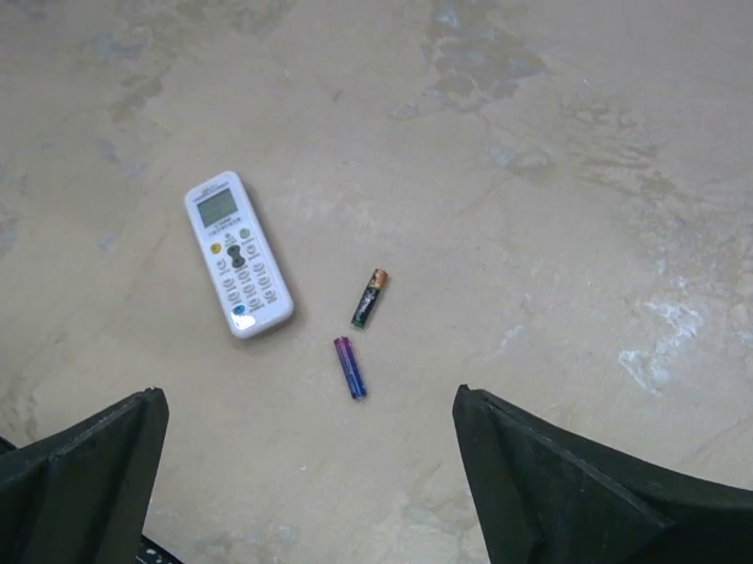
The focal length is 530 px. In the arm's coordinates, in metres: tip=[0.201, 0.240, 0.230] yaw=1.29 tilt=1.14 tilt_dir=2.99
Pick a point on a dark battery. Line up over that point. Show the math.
Dark battery: at (377, 283)
Spot straight below the gripper: (404, 432)
Error right in the picture ≈ -0.013 m
Error up in the picture ≈ 0.101 m
Picture right, in the arm's axes = (cos(yaw), sin(yaw)) = (cos(1.29), sin(1.29)) = (0.277, 0.961)
Picture up, in the arm's axes = (-sin(yaw), cos(yaw)) = (-0.961, 0.277)
Move = error right * picture right + error up * picture up = -0.013 * (0.277, 0.961) + 0.101 * (-0.961, 0.277) = (-0.101, 0.015) m
Target = tip + move = (0.201, 0.240) + (-0.101, 0.015) = (0.100, 0.255) m
Distance to move = sqrt((-0.101)^2 + 0.015^2) = 0.102 m
Lined up already (within 0.02 m)? 0.102 >= 0.02, so no
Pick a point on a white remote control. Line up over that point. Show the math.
White remote control: at (256, 299)
Spot straight below the gripper: (404, 432)
Error right in the picture ≈ -0.096 m
Error up in the picture ≈ 0.092 m
Picture right, in the arm's axes = (cos(yaw), sin(yaw)) = (cos(1.29), sin(1.29)) = (0.277, 0.961)
Picture up, in the arm's axes = (-sin(yaw), cos(yaw)) = (-0.961, 0.277)
Move = error right * picture right + error up * picture up = -0.096 * (0.277, 0.961) + 0.092 * (-0.961, 0.277) = (-0.115, -0.067) m
Target = tip + move = (0.201, 0.240) + (-0.115, -0.067) = (0.086, 0.173) m
Distance to move = sqrt((-0.115)^2 + (-0.067)^2) = 0.133 m
Lined up already (within 0.02 m)? 0.133 >= 0.02, so no
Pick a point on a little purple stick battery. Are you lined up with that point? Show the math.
Little purple stick battery: at (344, 351)
Spot straight below the gripper: (404, 432)
Error right in the picture ≈ -0.038 m
Error up in the picture ≈ 0.055 m
Picture right, in the arm's axes = (cos(yaw), sin(yaw)) = (cos(1.29), sin(1.29)) = (0.277, 0.961)
Picture up, in the arm's axes = (-sin(yaw), cos(yaw)) = (-0.961, 0.277)
Move = error right * picture right + error up * picture up = -0.038 * (0.277, 0.961) + 0.055 * (-0.961, 0.277) = (-0.063, -0.021) m
Target = tip + move = (0.201, 0.240) + (-0.063, -0.021) = (0.138, 0.219) m
Distance to move = sqrt((-0.063)^2 + (-0.021)^2) = 0.066 m
Lined up (within 0.02 m)? 0.066 >= 0.02, so no
